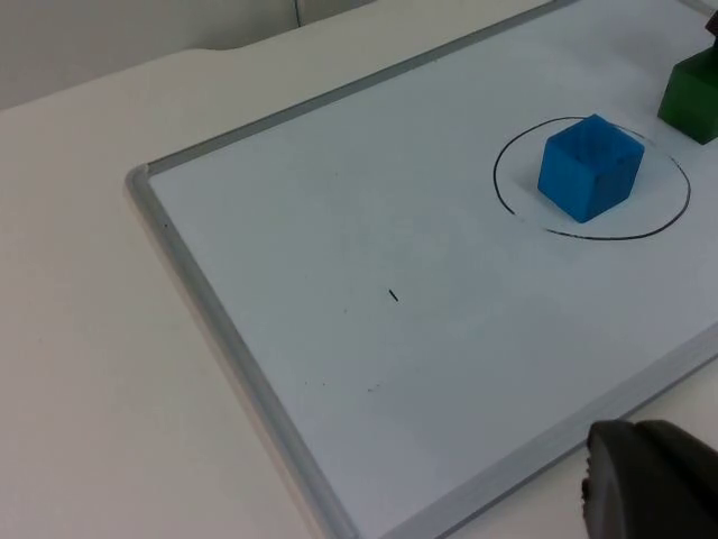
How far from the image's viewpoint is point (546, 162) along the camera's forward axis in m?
0.512

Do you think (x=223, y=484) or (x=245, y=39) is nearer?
(x=223, y=484)

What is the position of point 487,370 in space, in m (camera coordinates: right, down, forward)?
(0.080, 0.057, 0.443)

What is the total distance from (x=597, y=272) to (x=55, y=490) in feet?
1.243

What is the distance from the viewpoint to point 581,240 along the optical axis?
510mm

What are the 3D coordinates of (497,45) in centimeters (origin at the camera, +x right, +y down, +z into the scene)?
(13.3, -23.3, 68.5)

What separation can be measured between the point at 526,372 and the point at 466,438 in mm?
62

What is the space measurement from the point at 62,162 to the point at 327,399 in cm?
34.7

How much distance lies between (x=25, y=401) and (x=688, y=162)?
0.522 metres

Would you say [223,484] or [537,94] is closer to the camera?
[223,484]

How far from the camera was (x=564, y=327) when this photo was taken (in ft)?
1.512

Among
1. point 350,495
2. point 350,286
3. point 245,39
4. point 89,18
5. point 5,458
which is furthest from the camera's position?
point 245,39

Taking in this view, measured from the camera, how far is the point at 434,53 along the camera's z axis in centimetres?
68.3

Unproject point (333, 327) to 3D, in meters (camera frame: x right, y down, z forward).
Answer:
(-0.020, 0.031, 0.473)

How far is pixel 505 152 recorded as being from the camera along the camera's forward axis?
58.0cm

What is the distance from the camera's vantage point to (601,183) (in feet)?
1.611

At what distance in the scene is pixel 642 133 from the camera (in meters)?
0.584

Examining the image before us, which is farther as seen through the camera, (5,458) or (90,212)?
(90,212)

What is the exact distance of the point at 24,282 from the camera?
0.518 metres

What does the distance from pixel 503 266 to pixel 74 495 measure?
1.036 ft

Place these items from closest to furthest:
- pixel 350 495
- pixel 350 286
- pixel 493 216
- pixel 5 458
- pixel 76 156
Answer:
pixel 350 495 → pixel 5 458 → pixel 350 286 → pixel 493 216 → pixel 76 156

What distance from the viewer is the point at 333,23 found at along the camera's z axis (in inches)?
29.04

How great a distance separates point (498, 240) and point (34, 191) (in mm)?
388
